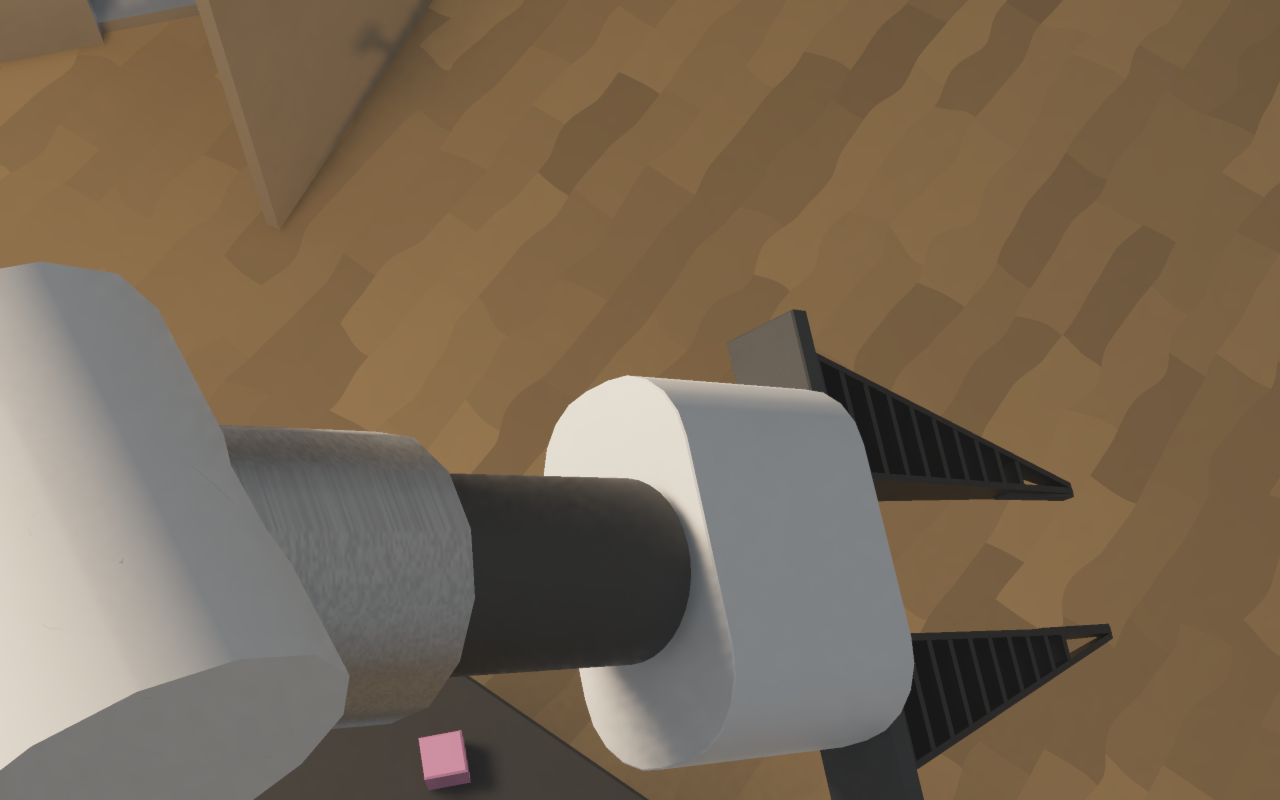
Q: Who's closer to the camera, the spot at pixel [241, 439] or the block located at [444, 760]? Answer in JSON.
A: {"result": "spot at pixel [241, 439]"}
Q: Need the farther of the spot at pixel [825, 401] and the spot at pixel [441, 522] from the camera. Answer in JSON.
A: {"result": "spot at pixel [825, 401]"}
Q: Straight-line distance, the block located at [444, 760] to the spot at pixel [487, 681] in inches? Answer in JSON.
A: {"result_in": 31.2}
